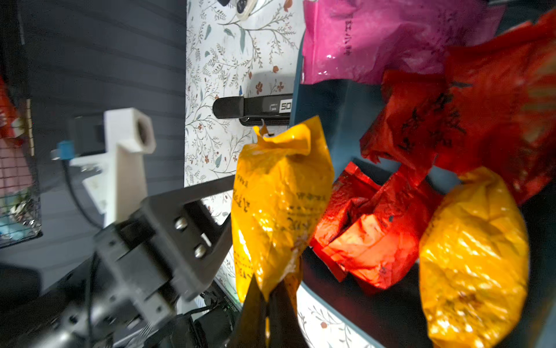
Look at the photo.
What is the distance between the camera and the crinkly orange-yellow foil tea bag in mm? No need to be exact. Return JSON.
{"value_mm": 71}

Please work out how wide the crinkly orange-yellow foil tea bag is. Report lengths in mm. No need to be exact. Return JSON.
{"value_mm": 41}

